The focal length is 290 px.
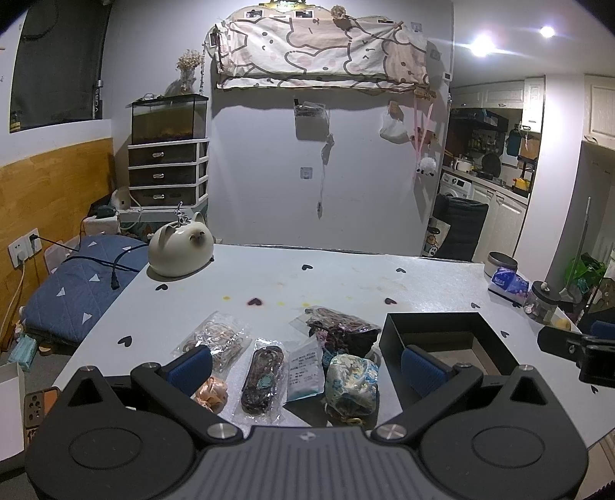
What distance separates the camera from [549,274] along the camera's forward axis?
1.48 metres

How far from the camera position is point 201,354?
0.412 ft

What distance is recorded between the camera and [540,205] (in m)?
1.54

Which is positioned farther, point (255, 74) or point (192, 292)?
point (255, 74)

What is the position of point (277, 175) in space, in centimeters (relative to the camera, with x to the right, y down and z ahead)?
(-13.7, -49.7, 129.0)

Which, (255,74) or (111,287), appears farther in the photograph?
(255,74)

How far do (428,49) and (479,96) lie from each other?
1932 mm

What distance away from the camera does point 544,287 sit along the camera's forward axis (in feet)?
1.84

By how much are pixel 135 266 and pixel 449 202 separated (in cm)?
151.8

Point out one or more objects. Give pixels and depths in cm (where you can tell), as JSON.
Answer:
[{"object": "floral blue-and-cream fabric pouch", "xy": [351, 385], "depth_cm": 34.4}, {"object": "bagged dark braided band", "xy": [263, 379]}, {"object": "peach scrunchie", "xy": [209, 390]}, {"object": "white labelled packet", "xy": [306, 368], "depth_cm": 37.6}, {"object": "desk", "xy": [268, 276], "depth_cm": 67.0}]

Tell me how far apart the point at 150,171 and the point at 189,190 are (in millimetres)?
204

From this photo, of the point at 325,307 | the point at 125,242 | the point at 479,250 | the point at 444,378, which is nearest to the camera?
the point at 444,378

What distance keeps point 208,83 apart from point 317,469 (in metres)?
1.44

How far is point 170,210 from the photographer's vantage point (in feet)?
3.46

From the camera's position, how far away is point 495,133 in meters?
2.46

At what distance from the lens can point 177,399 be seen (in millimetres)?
73

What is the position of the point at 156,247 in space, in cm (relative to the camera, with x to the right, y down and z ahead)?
(-34.5, -7.6, 59.2)

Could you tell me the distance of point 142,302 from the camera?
528mm
